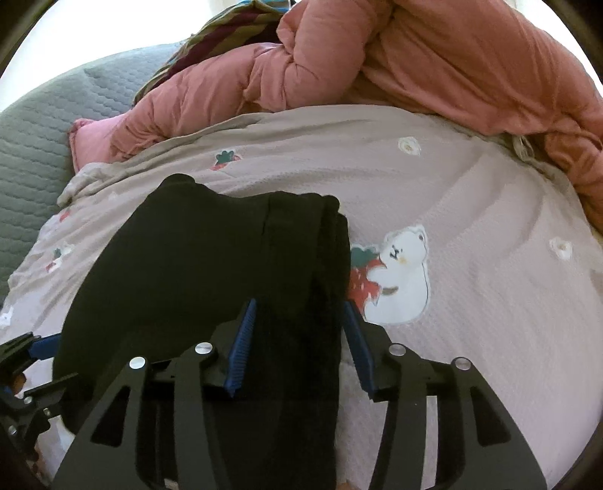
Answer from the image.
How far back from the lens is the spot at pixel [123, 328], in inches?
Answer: About 3.6 inches.
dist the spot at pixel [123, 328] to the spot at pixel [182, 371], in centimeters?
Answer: About 6.1 centimeters.
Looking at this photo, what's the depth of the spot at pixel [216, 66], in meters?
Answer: About 0.346 meters.
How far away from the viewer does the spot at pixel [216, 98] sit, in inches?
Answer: About 14.6 inches.
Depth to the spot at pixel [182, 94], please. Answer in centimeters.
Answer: About 37.1 centimeters.
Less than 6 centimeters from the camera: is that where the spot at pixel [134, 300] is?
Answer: Nope.
